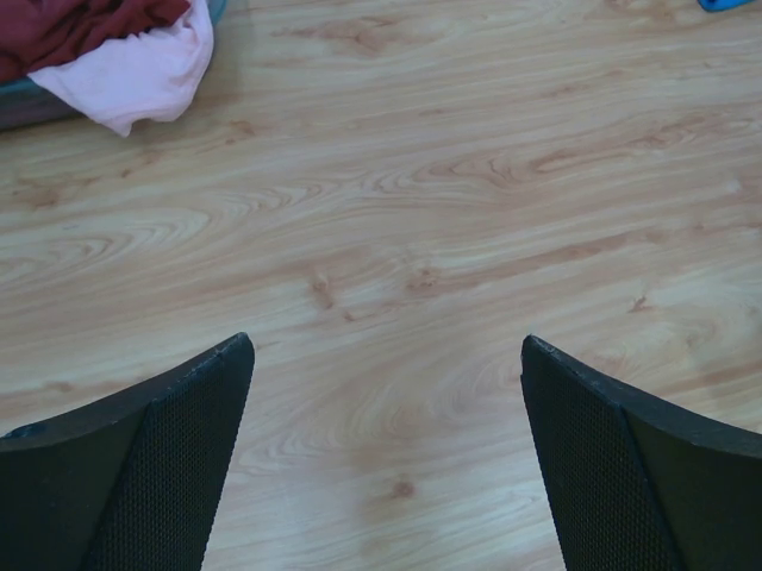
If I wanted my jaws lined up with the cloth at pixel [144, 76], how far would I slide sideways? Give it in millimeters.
189 left
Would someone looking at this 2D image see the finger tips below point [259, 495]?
no
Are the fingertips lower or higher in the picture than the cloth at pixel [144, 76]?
lower
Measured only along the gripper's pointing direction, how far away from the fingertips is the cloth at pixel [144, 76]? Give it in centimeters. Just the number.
27
